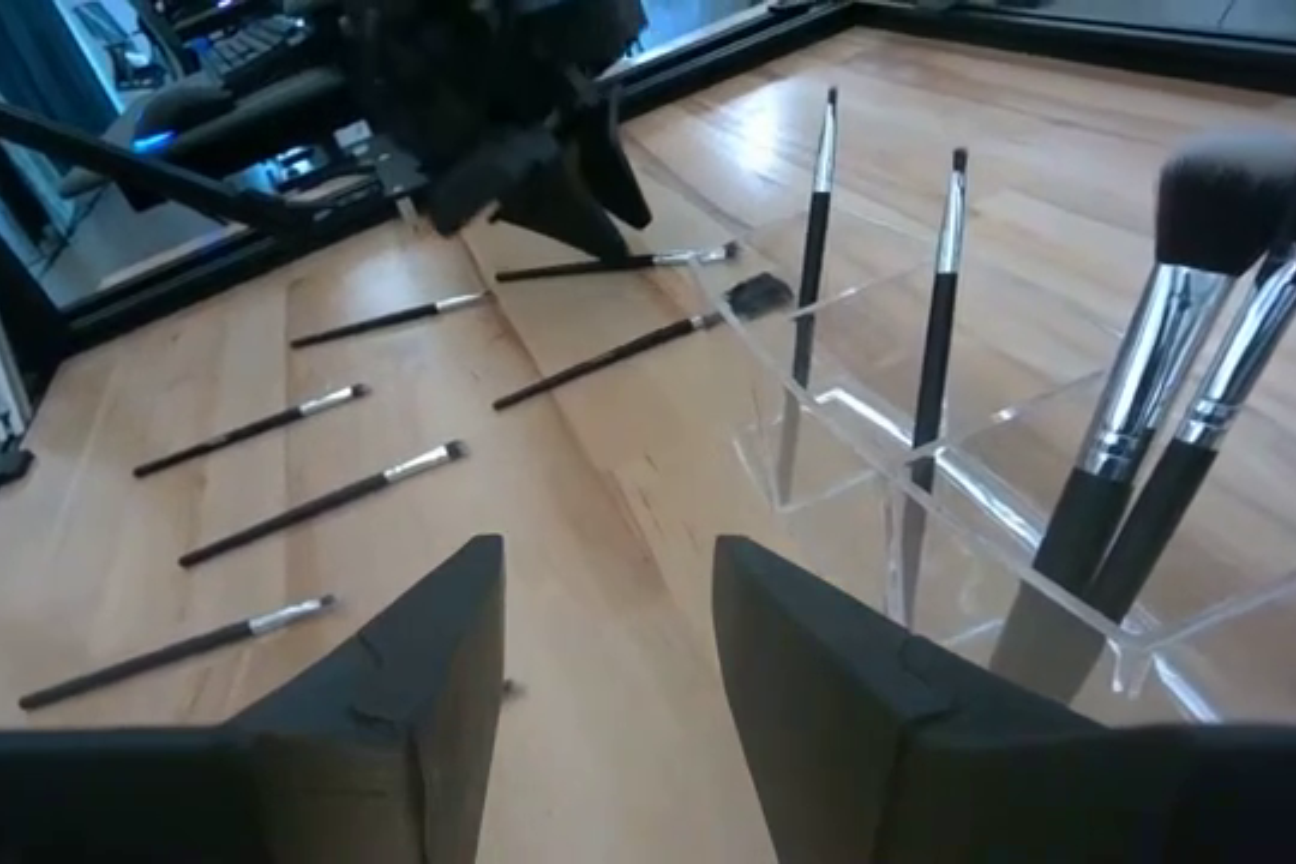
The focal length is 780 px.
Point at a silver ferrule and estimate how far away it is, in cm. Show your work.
Pixel: (1174, 315)
Endpoints: (1100, 477), (1196, 270)
Apparent size = √((1196 − 1100)² + (477 − 270)²) = 228 px
Actual size ≈ 4.6 cm
Distance from the camera = focal length × actual size ÷ apparent size = 780 × 4.6 ÷ 228 = 15.7 cm
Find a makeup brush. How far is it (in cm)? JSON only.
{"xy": [764, 291], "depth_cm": 38.6}
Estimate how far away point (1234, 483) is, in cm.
23.1
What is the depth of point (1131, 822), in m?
0.041
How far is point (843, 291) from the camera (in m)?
0.368
